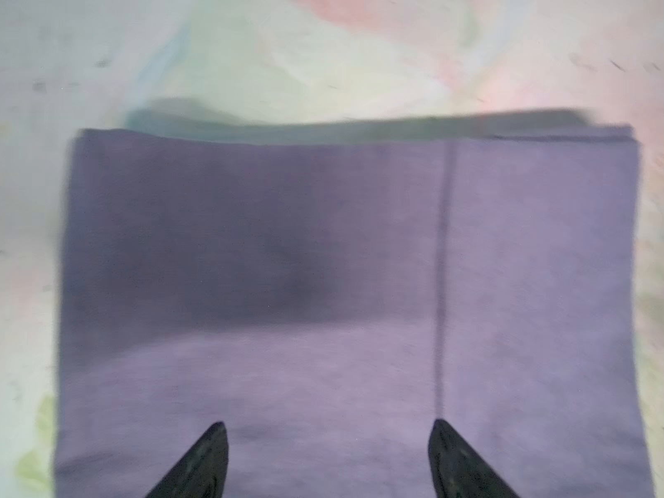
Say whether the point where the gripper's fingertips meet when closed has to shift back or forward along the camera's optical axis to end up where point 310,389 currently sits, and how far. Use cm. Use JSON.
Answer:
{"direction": "forward", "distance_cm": 5.8}

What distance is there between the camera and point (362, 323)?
14.9 centimetres

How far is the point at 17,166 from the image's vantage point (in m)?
0.175

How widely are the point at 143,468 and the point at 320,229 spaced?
0.502 ft

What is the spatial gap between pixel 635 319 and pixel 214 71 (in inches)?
12.71

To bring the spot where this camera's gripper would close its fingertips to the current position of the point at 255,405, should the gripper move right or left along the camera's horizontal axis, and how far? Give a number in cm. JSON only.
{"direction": "left", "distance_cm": 4.1}

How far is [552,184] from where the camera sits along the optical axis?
0.161m

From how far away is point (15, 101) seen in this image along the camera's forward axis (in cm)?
17.5

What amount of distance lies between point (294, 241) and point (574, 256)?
159 mm

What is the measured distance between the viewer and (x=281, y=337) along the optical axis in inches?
5.90

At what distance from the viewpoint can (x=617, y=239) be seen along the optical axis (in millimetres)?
164

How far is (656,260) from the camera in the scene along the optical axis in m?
0.194

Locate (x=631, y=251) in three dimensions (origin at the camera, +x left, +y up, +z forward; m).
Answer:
(-0.176, -0.001, 0.165)

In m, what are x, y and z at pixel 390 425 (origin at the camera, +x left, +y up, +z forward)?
(-0.033, -0.092, 0.151)

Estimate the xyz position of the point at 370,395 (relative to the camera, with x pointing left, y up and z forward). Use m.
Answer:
(-0.021, -0.076, 0.151)

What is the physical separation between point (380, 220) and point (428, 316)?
0.178 feet

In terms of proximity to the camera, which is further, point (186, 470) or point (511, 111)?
point (511, 111)

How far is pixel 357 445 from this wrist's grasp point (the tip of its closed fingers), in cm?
7.7

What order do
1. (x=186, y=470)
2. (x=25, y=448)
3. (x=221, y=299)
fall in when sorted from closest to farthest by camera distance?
(x=186, y=470), (x=221, y=299), (x=25, y=448)

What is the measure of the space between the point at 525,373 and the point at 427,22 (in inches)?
8.37

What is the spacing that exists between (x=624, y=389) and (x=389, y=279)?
15.3cm

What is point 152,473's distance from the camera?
14.4cm

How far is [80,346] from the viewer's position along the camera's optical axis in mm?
146

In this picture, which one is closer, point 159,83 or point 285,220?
point 285,220

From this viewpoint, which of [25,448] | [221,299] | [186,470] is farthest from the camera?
[25,448]

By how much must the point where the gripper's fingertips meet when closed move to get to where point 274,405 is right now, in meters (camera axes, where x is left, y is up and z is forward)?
(0.031, -0.026, 0.057)

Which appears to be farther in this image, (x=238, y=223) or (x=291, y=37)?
(x=291, y=37)
